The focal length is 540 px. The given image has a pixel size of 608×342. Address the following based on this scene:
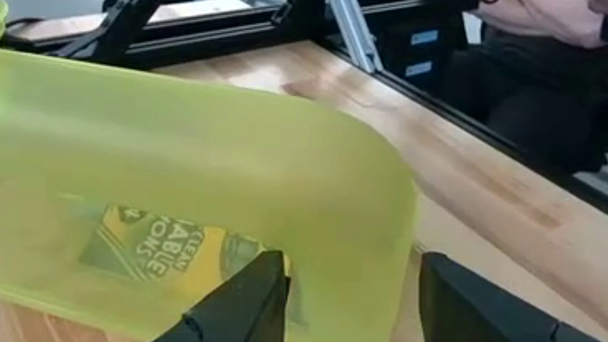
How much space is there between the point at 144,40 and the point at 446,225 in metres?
0.366

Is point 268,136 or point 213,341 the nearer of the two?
point 213,341

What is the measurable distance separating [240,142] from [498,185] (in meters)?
0.310

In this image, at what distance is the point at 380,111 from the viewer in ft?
1.539

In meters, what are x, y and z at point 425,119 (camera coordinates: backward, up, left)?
(-0.460, 0.044, -0.104)

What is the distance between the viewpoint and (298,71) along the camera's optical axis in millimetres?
533

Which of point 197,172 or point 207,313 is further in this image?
point 197,172

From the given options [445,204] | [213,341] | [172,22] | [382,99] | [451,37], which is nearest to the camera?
[213,341]

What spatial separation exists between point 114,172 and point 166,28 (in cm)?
47.6

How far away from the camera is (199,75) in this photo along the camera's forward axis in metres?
0.516

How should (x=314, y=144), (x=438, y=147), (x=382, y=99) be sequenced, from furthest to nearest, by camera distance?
(x=382, y=99)
(x=438, y=147)
(x=314, y=144)

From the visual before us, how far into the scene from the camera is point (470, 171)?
0.396 metres

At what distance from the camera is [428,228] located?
0.336 meters

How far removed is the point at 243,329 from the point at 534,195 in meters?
0.346

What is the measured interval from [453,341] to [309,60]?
49.5 cm

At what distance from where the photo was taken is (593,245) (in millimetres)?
329

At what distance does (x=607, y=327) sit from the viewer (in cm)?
27.3

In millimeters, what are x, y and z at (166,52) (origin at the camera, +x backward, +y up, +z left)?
(-523, 115, 133)

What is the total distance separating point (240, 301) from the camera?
8.0 cm

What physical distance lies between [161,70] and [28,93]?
41.4 cm

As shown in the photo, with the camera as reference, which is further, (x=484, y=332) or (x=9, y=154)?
(x=9, y=154)

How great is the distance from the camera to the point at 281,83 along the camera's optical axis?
20.05 inches

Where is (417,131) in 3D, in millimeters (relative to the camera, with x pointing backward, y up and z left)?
(-442, 33, -94)
